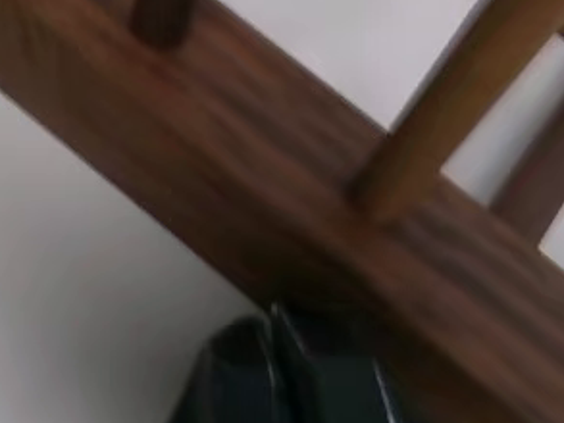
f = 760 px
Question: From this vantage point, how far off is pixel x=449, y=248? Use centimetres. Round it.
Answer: It's roughly 10 cm from the lens.

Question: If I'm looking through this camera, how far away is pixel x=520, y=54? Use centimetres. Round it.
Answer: 8 cm from the camera.

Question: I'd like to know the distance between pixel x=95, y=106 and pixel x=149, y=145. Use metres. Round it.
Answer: Straight line: 0.01 m.

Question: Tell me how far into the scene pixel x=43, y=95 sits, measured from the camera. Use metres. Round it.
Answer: It's about 0.11 m away.

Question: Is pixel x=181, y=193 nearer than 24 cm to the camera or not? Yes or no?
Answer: Yes

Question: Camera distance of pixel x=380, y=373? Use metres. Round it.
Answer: It's roughly 0.08 m from the lens.

